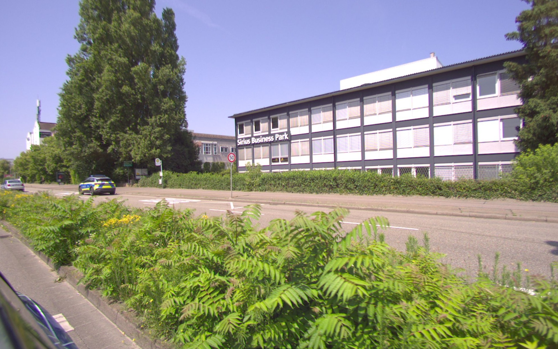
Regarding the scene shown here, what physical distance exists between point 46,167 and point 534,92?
69.1 meters

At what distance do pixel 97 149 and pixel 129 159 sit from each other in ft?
14.7

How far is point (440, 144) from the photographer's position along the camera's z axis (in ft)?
84.6

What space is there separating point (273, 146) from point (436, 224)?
3076 centimetres

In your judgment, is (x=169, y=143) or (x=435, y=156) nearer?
(x=435, y=156)

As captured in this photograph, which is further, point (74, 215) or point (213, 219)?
point (213, 219)

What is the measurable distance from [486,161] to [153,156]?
112 ft

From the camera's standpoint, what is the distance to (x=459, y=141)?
24892 millimetres

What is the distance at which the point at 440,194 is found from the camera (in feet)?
47.2

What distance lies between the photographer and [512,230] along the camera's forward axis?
24.4 ft

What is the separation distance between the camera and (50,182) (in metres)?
64.8

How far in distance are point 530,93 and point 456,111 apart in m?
6.77

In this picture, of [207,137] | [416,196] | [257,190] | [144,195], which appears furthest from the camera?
[207,137]

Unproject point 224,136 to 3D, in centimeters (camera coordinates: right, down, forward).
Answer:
(-1337, -946, 7715)

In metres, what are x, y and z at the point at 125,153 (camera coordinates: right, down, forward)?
(-17.88, -2.30, 34.82)

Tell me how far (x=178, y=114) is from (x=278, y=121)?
13.3 m

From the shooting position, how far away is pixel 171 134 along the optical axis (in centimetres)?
3702

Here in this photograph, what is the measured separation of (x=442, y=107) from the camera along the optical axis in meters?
25.6

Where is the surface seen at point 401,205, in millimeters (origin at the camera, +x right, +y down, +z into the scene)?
(5487, 1342, 12519)

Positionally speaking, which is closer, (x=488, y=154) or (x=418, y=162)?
(x=488, y=154)

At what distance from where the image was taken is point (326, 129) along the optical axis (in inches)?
1307

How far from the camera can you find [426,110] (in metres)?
26.4

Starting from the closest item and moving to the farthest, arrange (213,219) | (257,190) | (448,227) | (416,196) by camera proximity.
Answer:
(448,227) < (213,219) < (416,196) < (257,190)
